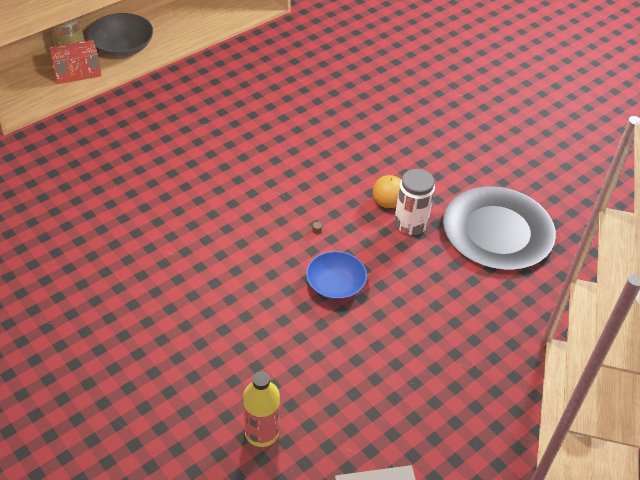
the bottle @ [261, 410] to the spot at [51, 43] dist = 133 cm
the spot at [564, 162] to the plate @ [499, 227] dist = 30 cm
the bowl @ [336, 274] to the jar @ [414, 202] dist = 23 cm
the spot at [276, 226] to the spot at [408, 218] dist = 30 cm
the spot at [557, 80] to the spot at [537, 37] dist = 20 cm
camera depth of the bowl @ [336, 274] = 193 cm
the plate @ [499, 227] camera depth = 204 cm
